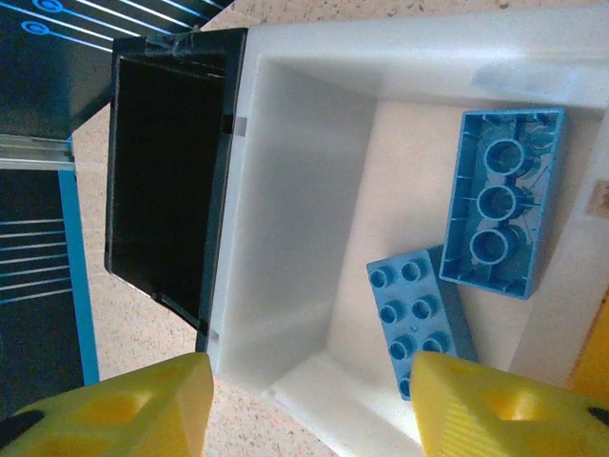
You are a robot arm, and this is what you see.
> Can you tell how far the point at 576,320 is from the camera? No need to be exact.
The point at 576,320 appears at a camera distance of 7 centimetres.
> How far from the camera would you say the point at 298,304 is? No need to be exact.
The estimated depth of the point at 298,304 from the camera is 19 centimetres.
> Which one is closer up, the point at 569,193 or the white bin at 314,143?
Comparing how far the point at 569,193 and the white bin at 314,143 are from the camera, the nearer is the point at 569,193.
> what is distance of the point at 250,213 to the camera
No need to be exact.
Looking through the camera, the point at 250,213 is about 15 centimetres away.
